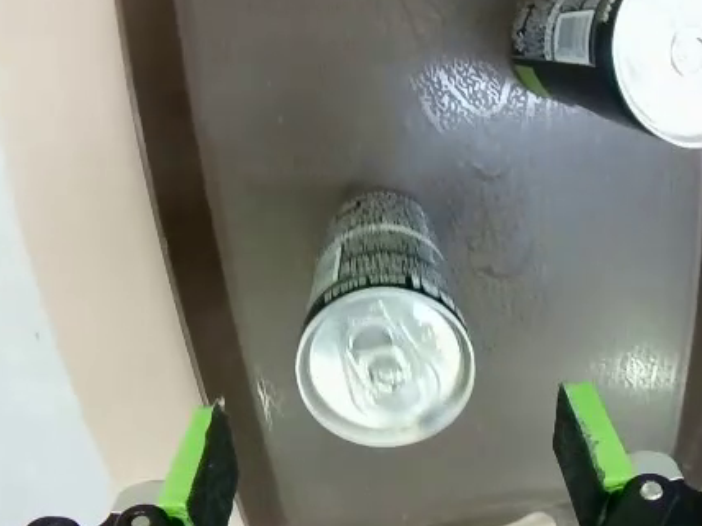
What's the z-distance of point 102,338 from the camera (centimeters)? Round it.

30 cm

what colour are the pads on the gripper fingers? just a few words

bright green and black

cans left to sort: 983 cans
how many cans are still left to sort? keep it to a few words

983 cans

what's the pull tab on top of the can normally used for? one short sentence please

it's used to open the can.

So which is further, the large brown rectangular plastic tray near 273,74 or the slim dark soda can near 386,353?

the large brown rectangular plastic tray

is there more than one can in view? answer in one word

yes

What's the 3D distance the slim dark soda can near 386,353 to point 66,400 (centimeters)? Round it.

25 cm

